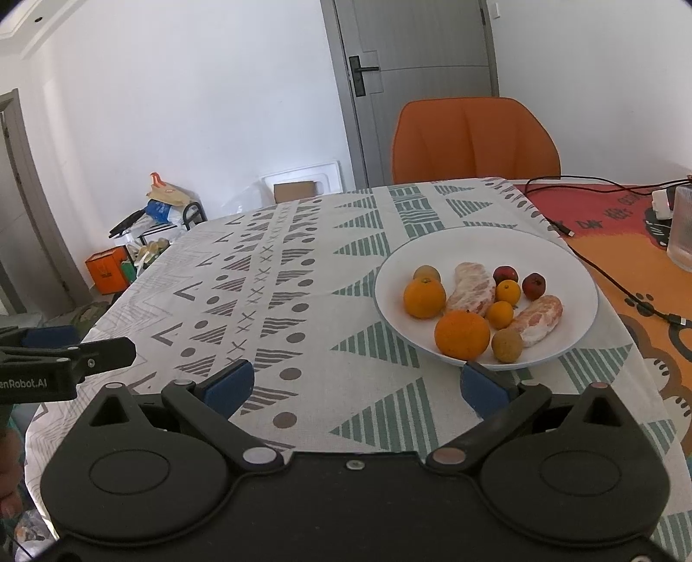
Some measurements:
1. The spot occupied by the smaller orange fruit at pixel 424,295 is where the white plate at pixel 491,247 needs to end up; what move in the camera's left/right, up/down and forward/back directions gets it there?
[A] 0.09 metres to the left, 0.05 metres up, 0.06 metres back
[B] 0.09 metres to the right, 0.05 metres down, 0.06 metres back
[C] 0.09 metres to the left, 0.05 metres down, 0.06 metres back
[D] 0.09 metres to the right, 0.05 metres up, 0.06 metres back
[C]
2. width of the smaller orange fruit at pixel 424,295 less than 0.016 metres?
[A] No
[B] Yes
[A]
